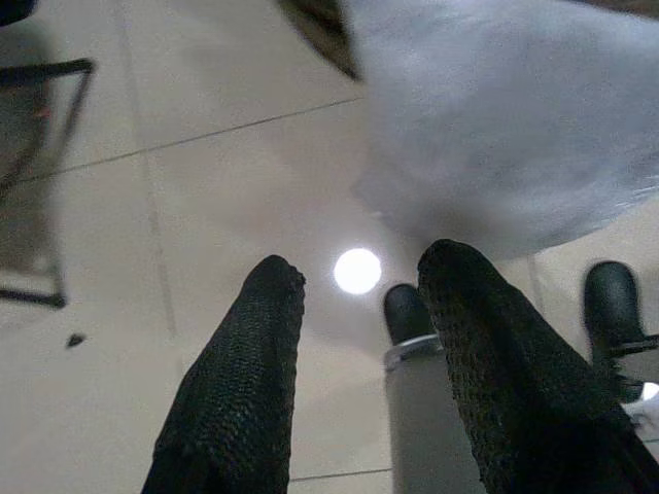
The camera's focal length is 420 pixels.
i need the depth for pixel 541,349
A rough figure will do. 7 cm.
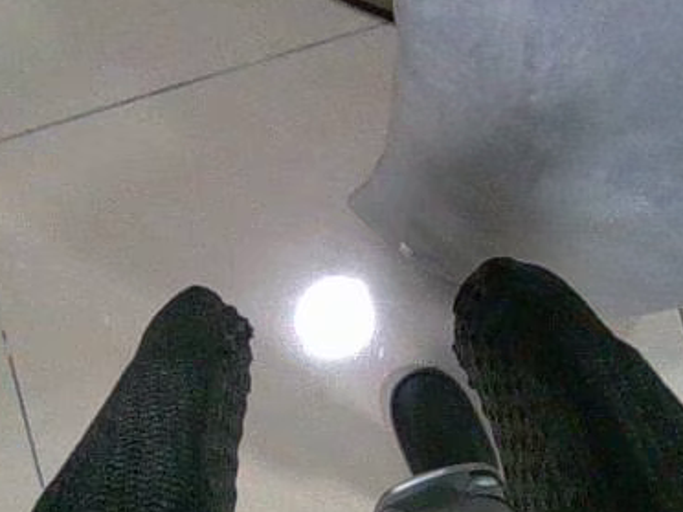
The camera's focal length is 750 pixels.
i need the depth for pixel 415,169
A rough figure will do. 43 cm.
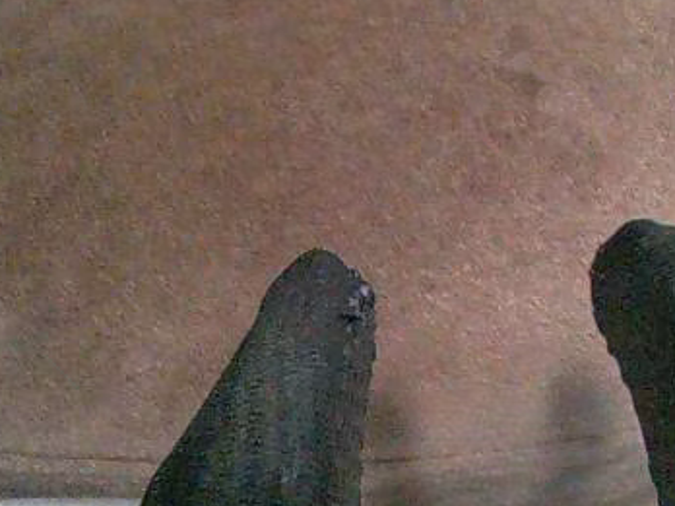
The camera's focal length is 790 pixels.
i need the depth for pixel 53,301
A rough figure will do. 21 cm.
